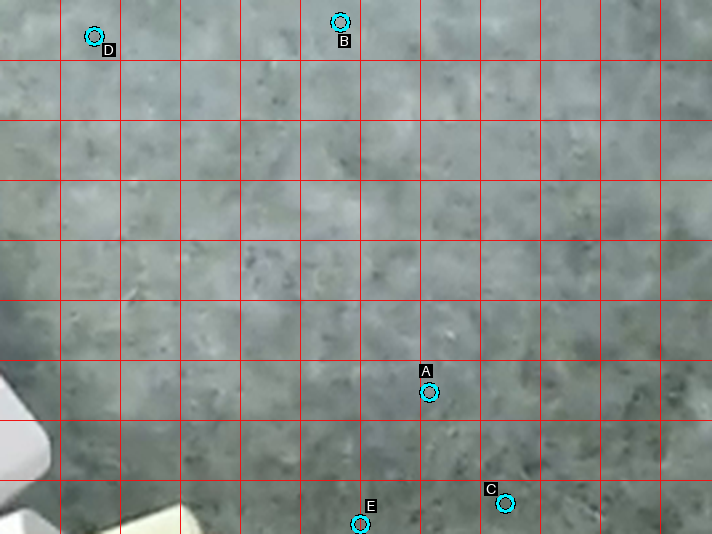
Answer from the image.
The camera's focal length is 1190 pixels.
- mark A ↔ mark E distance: 19 mm.
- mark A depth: 154 mm.
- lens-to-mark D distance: 157 mm.
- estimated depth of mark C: 152 mm.
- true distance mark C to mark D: 80 mm.
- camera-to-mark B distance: 160 mm.
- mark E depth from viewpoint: 150 mm.
